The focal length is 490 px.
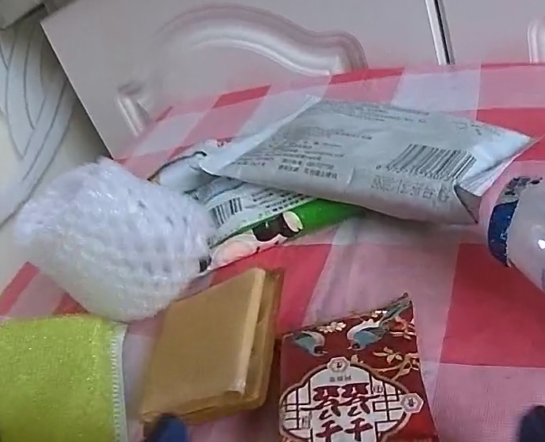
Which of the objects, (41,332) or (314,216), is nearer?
(41,332)

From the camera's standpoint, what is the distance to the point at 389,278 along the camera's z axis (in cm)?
18.3

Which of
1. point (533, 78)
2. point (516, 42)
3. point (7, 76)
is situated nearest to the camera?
point (533, 78)

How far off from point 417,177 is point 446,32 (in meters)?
0.191

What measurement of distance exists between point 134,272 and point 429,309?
0.382 feet

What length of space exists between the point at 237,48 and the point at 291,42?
0.168 feet

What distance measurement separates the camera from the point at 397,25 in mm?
323

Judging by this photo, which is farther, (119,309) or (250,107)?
(250,107)

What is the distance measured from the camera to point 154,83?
46.1cm

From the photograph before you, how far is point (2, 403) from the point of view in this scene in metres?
0.161

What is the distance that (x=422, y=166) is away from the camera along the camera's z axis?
7.18 inches

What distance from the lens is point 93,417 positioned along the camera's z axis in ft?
0.526

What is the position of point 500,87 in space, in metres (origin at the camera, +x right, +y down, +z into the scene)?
(0.137, -0.087, 0.268)

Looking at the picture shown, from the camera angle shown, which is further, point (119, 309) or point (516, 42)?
point (516, 42)

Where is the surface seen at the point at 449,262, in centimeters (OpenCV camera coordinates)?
(6.8, 1.5, 17.7)

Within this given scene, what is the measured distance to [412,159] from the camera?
0.622ft

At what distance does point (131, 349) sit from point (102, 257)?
51mm

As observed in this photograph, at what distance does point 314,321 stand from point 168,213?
73mm

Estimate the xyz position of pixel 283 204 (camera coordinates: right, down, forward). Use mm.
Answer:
(5, -7, 219)

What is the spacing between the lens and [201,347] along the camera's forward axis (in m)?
0.173

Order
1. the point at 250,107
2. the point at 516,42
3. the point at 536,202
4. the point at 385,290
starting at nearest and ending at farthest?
the point at 536,202
the point at 385,290
the point at 516,42
the point at 250,107

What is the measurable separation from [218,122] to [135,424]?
0.259m

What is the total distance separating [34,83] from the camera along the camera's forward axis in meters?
0.551
